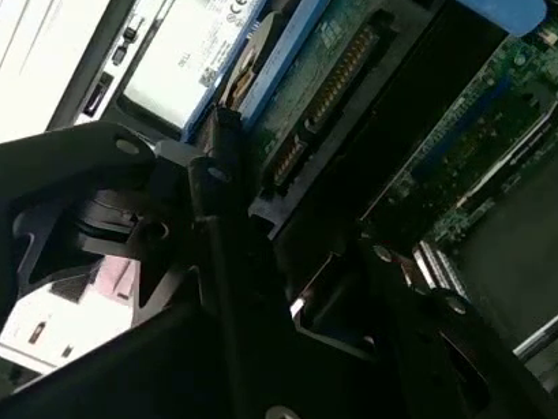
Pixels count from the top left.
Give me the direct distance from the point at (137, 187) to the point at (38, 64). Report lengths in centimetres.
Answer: Looks like 37.6 centimeters.
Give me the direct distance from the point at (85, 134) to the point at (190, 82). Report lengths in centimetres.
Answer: Looks like 18.3 centimeters.
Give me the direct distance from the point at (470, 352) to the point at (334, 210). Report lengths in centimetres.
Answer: Looks like 4.2 centimeters.
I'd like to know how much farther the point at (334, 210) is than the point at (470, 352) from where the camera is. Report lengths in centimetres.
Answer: About 2.1 centimeters further away.
